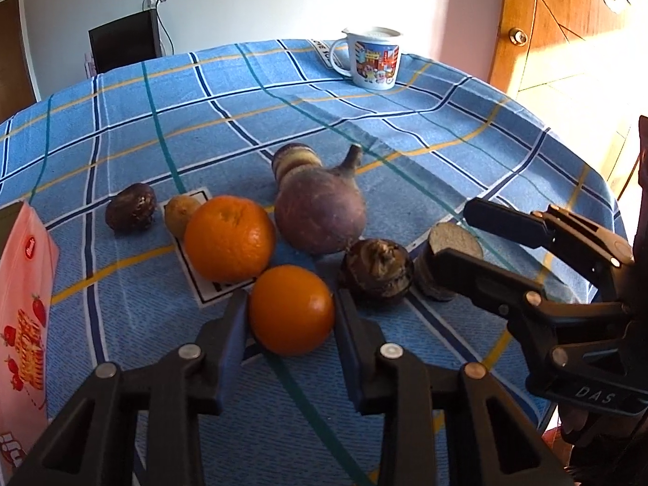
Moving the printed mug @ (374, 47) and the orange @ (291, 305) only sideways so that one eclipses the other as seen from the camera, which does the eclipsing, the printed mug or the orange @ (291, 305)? the orange
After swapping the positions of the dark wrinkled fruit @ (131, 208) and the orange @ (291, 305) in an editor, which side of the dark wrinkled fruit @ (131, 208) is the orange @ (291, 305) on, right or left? left
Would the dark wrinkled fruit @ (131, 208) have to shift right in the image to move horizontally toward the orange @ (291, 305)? yes
